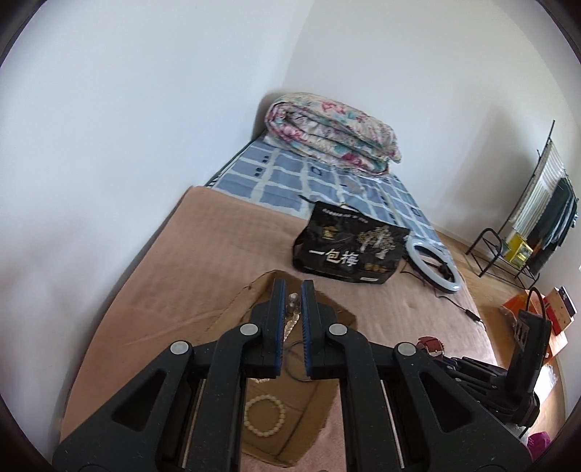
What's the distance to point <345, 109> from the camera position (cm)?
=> 98 centimeters
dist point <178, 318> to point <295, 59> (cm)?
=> 156 centimeters
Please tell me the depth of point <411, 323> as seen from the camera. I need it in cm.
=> 43 centimeters
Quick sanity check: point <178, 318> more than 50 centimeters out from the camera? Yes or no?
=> no
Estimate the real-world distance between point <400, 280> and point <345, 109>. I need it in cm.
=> 86 centimeters
